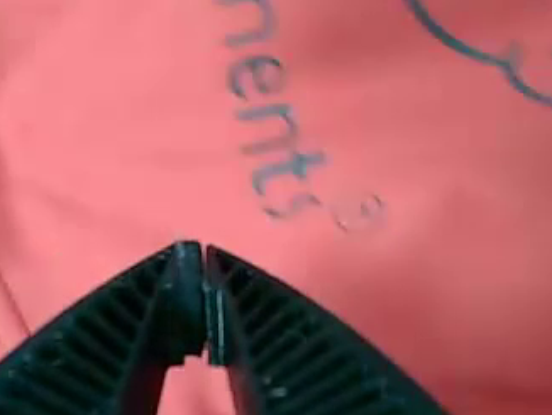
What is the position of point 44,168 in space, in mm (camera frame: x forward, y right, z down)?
(175, -53, -9)

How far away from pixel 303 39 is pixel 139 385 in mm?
87

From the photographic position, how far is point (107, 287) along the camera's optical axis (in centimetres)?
11.4

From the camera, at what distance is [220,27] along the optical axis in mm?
162

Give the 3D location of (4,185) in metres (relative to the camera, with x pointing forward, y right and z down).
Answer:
(0.176, -0.063, -0.005)

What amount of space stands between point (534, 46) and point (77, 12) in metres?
0.097

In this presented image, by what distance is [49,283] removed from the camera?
7.22 inches

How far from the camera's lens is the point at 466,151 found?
166 mm

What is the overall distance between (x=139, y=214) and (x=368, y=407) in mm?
96

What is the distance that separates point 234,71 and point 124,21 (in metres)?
0.027

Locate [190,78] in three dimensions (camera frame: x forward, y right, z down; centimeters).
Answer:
(16.5, -1.9, -2.8)

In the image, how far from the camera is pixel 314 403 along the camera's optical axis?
0.093 metres

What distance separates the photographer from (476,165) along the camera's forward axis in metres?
0.166

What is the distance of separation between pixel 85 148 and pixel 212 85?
33 mm

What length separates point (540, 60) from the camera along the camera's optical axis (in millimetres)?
157

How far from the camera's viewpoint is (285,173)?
17.0 centimetres

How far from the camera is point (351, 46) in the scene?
163mm

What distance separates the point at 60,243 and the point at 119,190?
0.79 inches
